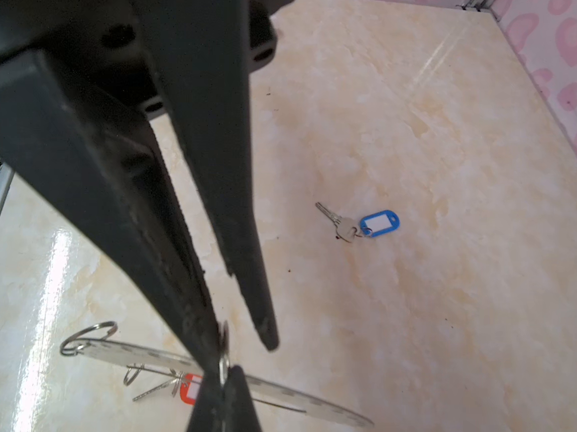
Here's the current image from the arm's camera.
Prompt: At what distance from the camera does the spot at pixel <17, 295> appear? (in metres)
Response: The camera is 0.26 m from the spot at pixel <17, 295>.

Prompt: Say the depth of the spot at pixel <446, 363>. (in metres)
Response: The depth is 0.35 m.

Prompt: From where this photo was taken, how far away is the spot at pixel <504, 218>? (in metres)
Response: Somewhere near 0.45 m.

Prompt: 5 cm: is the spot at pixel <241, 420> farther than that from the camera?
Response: Yes

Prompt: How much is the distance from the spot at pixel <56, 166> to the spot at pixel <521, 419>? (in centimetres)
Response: Close to 42 cm.

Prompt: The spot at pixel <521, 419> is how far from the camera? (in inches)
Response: Close to 14 in.

